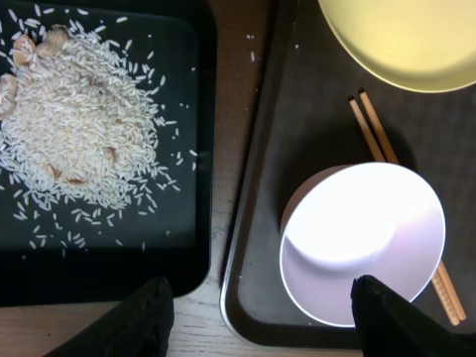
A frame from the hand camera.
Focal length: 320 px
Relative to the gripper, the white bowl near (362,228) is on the right.
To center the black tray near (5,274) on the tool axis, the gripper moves 17.0 centimetres to the left and 7.9 centimetres down.
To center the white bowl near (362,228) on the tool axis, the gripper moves 8.4 centimetres to the right and 7.9 centimetres down.
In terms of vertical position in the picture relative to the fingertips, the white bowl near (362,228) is further up.
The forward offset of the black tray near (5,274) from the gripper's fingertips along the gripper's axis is 9.3 centimetres.
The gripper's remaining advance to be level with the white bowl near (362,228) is 14.7 centimetres.
